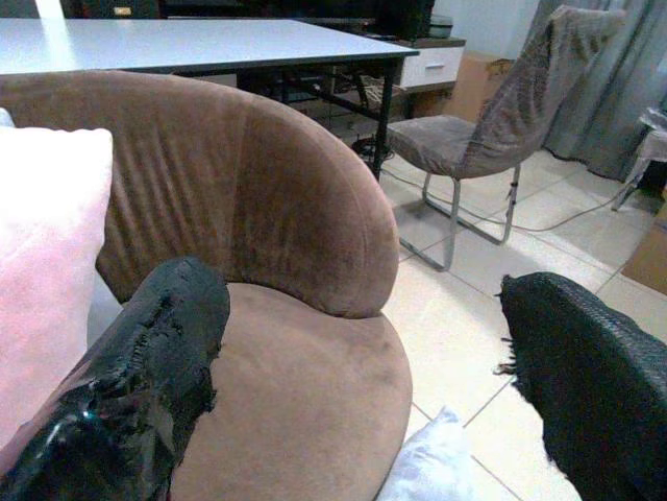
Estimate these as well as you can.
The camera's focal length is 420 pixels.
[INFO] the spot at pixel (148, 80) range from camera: 30 inches.
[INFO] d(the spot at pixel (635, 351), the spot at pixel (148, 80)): 33 inches.
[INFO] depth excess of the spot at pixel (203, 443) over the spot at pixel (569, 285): 17 inches.
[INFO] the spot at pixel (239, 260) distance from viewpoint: 32 inches.
